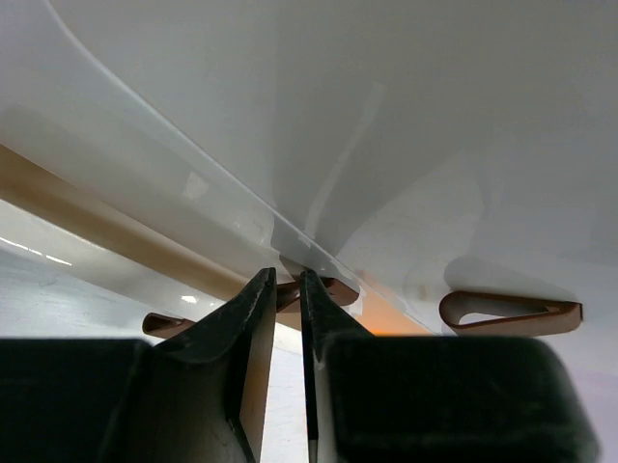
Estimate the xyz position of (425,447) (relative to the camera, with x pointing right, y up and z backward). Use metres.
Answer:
(0.010, -0.016, -0.029)

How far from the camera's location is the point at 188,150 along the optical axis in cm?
11.0

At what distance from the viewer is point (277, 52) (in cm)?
7.3

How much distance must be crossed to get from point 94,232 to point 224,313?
8.4cm

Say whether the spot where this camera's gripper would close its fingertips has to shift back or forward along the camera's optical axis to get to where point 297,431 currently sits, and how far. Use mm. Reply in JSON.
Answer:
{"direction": "forward", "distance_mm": 202}

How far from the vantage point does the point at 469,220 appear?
0.10 metres

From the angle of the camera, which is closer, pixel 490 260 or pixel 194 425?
pixel 194 425

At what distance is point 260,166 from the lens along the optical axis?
107 mm

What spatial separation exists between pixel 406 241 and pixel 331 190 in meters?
0.03

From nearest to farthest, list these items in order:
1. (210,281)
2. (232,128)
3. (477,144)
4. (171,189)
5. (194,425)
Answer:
(194,425), (477,144), (232,128), (171,189), (210,281)

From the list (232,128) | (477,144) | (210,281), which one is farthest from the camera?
(210,281)

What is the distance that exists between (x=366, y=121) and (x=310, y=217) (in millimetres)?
47

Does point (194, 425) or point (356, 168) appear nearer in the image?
point (194, 425)

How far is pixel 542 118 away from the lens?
66 mm

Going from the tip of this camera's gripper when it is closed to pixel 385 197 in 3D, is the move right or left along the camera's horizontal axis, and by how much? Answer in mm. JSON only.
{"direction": "right", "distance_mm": 28}

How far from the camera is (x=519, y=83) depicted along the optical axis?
63mm

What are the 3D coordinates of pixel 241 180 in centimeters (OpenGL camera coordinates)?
(-1.8, 1.7, -11.6)

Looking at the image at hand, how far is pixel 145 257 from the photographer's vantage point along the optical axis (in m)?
0.16

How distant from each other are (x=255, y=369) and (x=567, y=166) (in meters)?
0.08

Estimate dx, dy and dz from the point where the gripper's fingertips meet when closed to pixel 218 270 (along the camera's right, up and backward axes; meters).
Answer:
(-0.033, 0.001, -0.024)

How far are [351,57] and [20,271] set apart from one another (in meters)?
0.19

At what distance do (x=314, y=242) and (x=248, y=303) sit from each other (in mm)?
40

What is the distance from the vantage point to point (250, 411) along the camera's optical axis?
3.27 inches

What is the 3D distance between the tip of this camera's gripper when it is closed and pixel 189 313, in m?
0.07

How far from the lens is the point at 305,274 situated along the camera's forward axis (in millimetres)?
135

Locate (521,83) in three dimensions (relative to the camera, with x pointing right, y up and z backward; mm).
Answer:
(37, 25, -63)

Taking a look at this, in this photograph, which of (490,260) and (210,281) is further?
(210,281)
